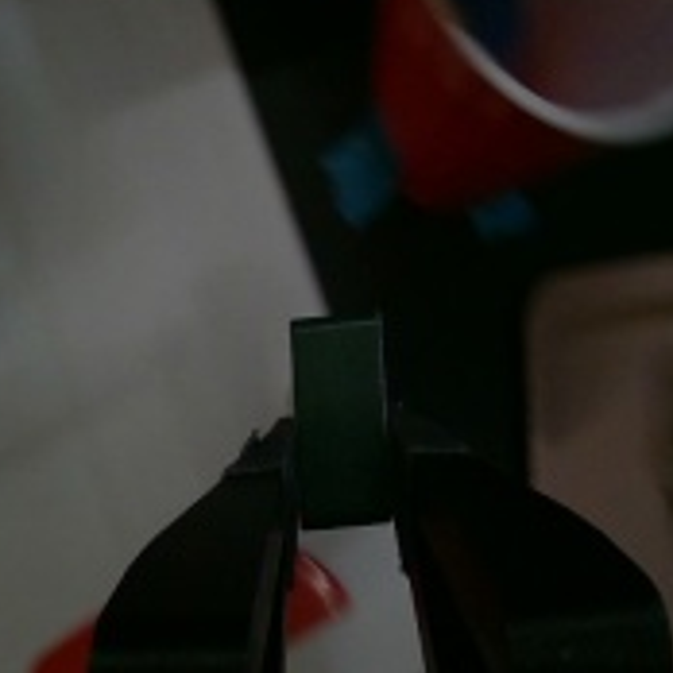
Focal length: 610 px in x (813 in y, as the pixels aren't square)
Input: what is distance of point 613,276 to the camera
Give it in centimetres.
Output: Close to 25.1 centimetres.
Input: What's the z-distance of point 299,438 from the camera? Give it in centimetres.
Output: Looks like 11.9 centimetres.
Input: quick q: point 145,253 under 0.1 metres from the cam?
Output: no
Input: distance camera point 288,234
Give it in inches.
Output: That's 9.3 inches.
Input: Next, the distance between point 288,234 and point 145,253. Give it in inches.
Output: About 2.1 inches.
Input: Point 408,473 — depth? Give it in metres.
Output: It's roughly 0.112 metres from the lens.
